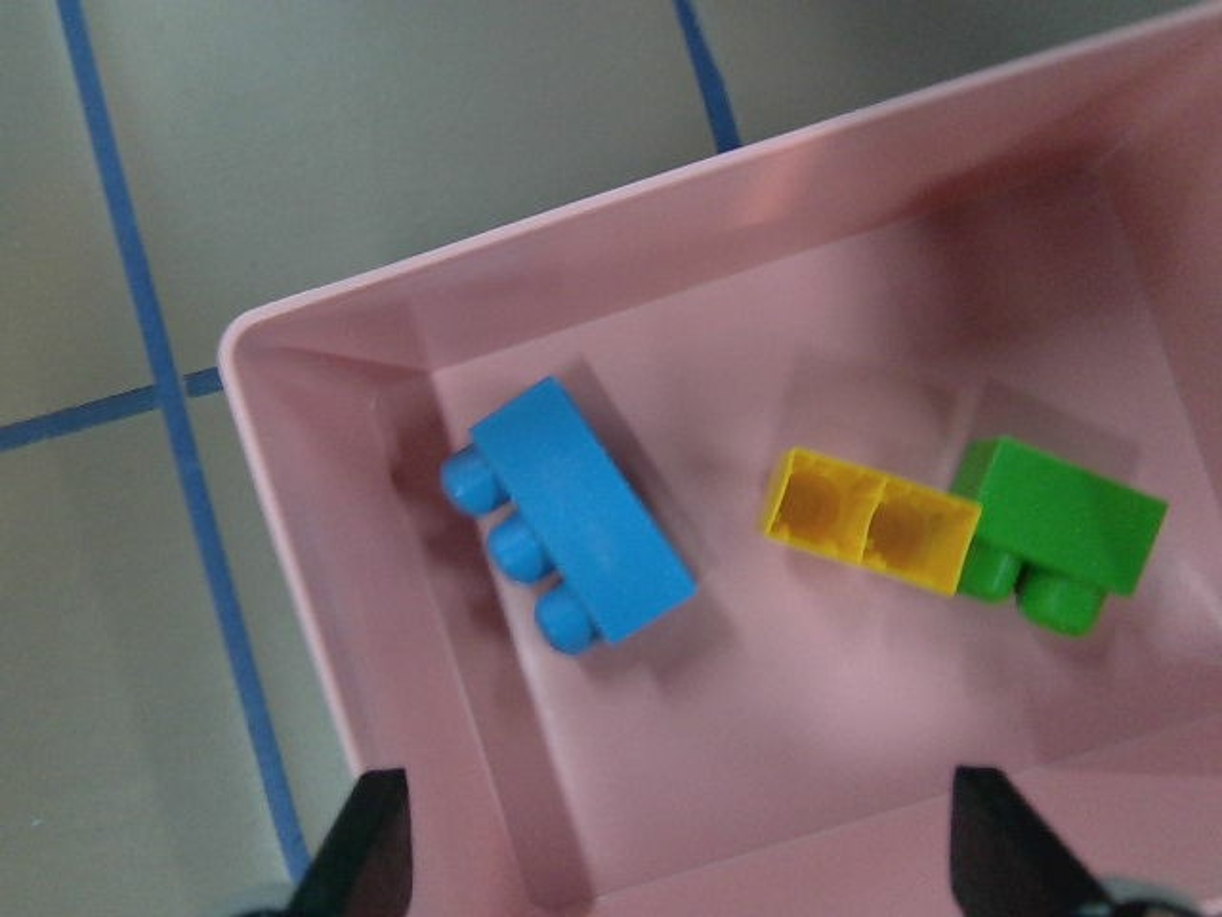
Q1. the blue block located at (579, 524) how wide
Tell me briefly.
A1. 6 cm wide.

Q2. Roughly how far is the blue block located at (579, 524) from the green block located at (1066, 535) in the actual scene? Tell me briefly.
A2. approx 17 cm

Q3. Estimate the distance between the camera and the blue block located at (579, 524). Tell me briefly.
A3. The depth is 32 cm.

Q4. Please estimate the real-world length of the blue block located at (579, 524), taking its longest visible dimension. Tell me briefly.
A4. My estimate is 9 cm.

